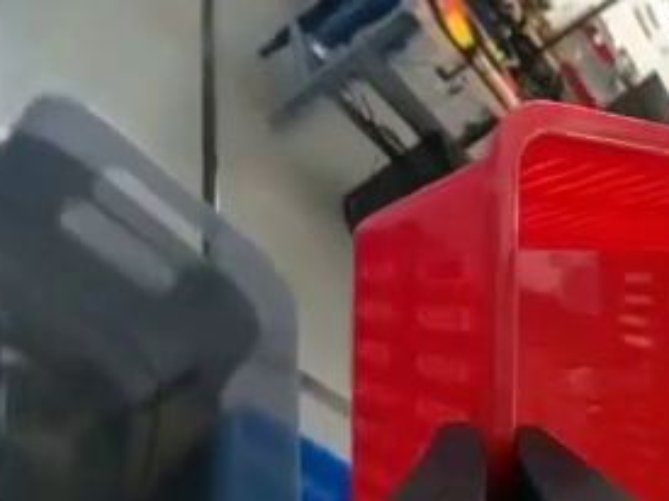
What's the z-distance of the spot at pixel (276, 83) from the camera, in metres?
Around 3.929 metres.
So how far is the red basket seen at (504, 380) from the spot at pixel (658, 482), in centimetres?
Estimated: 11.2 centimetres.
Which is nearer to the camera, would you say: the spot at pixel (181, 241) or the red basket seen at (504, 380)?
The red basket seen at (504, 380) is closest.
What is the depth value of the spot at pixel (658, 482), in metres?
Roughly 0.183 metres.
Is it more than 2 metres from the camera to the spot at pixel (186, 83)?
Yes
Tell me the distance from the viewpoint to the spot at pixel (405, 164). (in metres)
Roughly 3.812 metres from the viewpoint.
